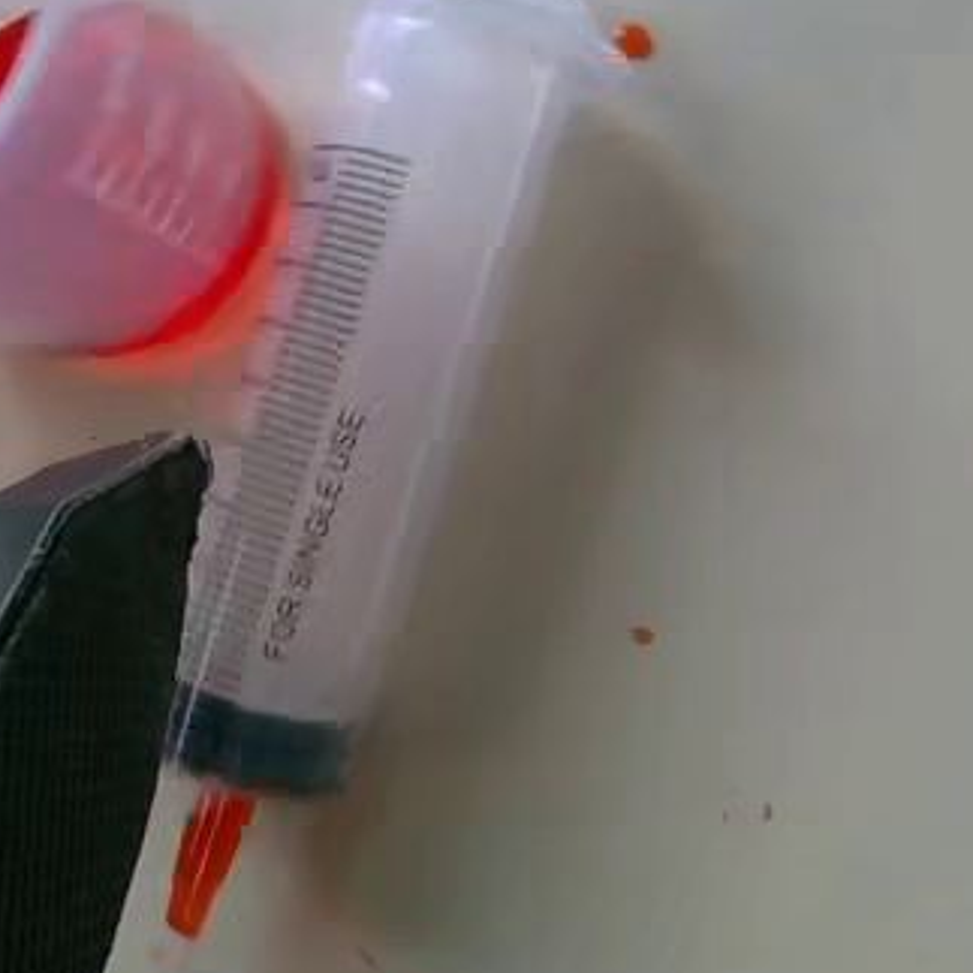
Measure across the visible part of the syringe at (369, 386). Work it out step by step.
Actual span ≈ 3.9 cm
Edges: (257, 342), (465, 424)
Apparent span = √((465 − 257)² + (424 − 342)²) = 224 px
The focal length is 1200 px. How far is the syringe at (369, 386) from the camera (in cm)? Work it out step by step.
Distance = focal length × actual span / apparent span = 1200 × 3.9 / 224 = 20.9 cm
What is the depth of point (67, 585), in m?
0.07
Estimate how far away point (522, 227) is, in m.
0.21
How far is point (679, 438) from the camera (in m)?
0.21
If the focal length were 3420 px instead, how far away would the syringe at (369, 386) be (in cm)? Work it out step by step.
Distance = focal length × actual span / apparent span = 3420 × 3.9 / 224 = 59.5 cm
